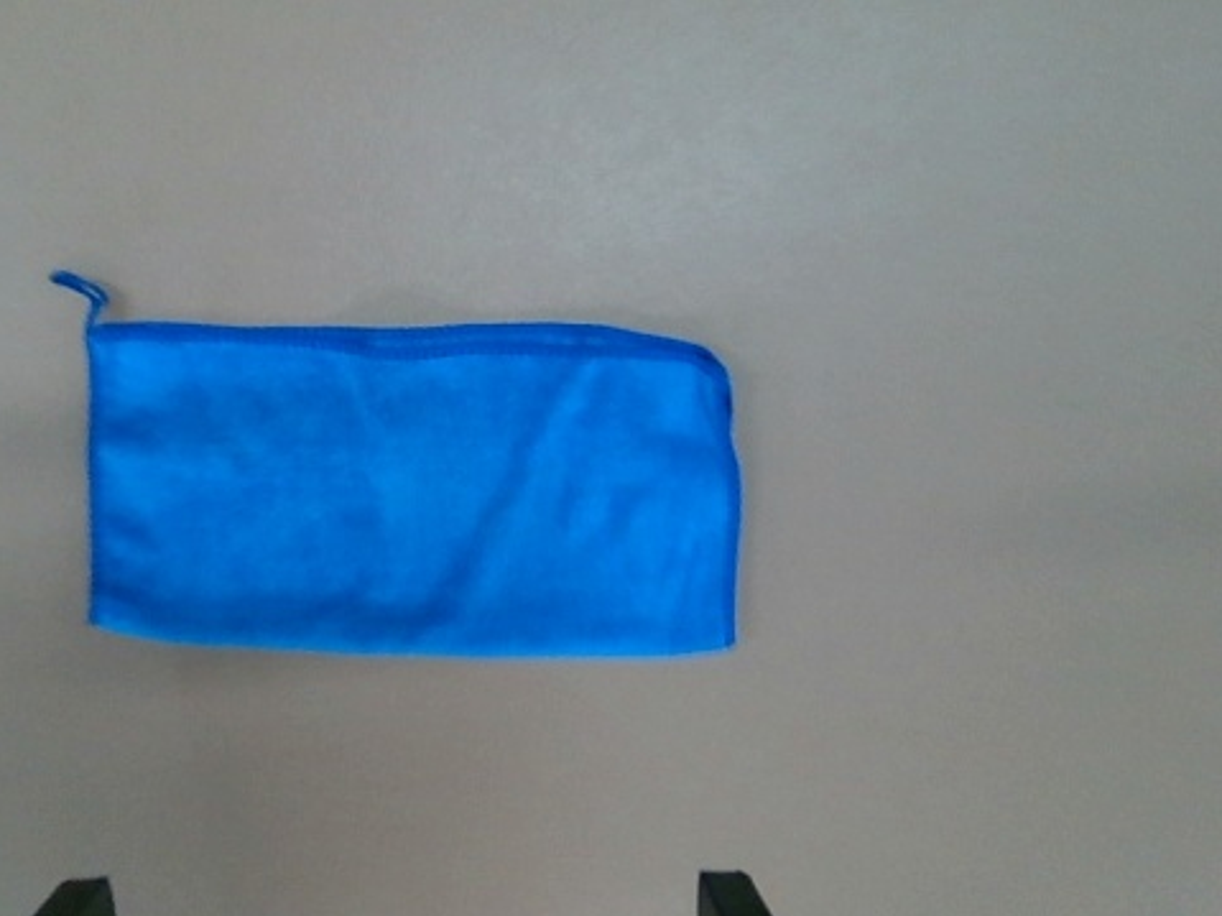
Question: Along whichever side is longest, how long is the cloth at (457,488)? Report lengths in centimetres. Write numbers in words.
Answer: Twenty-nine centimetres.

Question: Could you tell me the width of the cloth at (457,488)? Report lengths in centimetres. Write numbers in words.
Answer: Fifteen centimetres.

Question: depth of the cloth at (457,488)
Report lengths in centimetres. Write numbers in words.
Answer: Forty-four centimetres.

